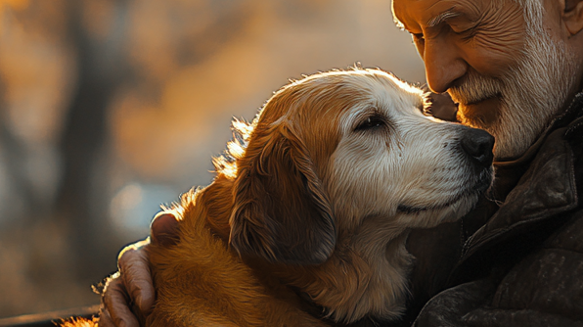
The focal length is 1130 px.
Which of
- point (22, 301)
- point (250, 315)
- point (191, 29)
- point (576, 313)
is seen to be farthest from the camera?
point (191, 29)

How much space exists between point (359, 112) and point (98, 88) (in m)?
14.9

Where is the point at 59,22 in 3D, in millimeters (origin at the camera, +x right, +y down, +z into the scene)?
(-3623, -2215, 17897)

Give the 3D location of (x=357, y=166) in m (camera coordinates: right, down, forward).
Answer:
(0.18, 0.01, 2.99)

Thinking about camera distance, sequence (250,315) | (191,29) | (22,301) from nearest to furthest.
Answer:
(250,315), (22,301), (191,29)

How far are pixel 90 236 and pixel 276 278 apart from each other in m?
12.3

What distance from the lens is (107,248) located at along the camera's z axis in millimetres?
13983

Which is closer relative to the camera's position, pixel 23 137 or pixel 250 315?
pixel 250 315

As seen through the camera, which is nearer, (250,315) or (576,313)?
(576,313)

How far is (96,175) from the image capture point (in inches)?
684

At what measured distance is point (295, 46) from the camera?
1088 inches

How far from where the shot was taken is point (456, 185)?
9.47 ft

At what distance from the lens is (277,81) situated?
30.4 metres

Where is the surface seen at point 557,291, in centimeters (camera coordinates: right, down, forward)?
(56, 27, 234)

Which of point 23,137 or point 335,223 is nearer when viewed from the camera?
point 335,223

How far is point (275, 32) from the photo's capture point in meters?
21.1

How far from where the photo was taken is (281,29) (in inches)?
841

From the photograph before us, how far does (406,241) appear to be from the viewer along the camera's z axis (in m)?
3.15

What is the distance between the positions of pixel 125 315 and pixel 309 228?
0.50 meters

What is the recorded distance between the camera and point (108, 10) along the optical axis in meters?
17.5

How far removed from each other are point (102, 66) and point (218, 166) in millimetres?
14664

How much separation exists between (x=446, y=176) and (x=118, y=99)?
16.9 m

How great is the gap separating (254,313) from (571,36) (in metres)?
1.02
